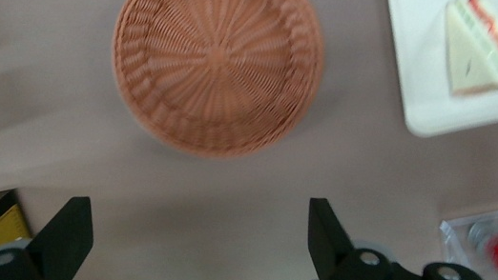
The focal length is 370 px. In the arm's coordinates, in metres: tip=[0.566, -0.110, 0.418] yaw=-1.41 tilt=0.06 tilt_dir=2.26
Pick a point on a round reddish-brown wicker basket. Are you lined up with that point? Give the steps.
Round reddish-brown wicker basket: at (218, 43)
Where the gripper would land: (234, 68)
Gap right in the picture: about -0.022 m
Gap up in the picture: about 0.038 m
Picture right, in the arm's axes = (cos(yaw), sin(yaw)) = (cos(-1.41), sin(-1.41)) = (0.160, -0.987)
Picture up, in the arm's axes = (-sin(yaw), cos(yaw)) = (0.987, 0.160)
Move = gap right * picture right + gap up * picture up = -0.022 * (0.160, -0.987) + 0.038 * (0.987, 0.160) = (0.034, 0.028) m
New position = tip + move = (0.566, -0.110) + (0.034, 0.028) = (0.600, -0.082) m
Distance to move = sqrt(0.034^2 + 0.028^2) = 0.044 m
Lined up (within 0.02 m)? 0.044 >= 0.02, so no
